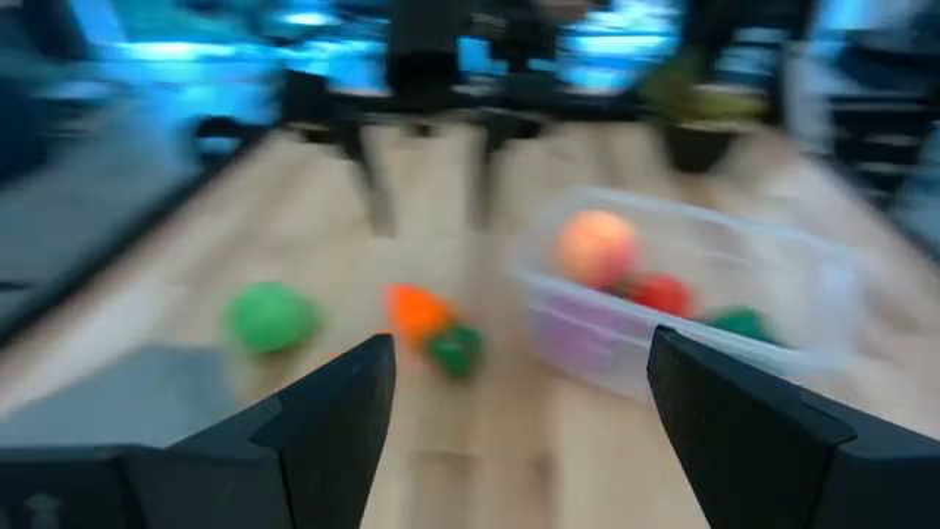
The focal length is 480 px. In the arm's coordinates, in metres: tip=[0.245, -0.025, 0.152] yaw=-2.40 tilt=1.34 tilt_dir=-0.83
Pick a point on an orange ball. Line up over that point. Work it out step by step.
Orange ball: at (595, 249)
Spot straight below the gripper: below the image
Offset right in the image: about 0.068 m
Offset up in the image: about 0.182 m
Image right, in the arm's axes = (cos(yaw), sin(yaw)) = (cos(-2.40), sin(-2.40)) = (-0.737, -0.675)
Image up, in the arm's axes = (-sin(yaw), cos(yaw)) = (0.675, -0.737)
Move = offset right * image right + offset up * image up = 0.068 * (-0.737, -0.675) + 0.182 * (0.675, -0.737) = (0.073, -0.180) m
Goal = tip + move = (0.245, -0.025) + (0.073, -0.180) = (0.318, -0.205) m
Distance to move = sqrt(0.073^2 + (-0.180)^2) = 0.194 m
Lined up already (within 0.02 m)? 0.194 >= 0.02, so no
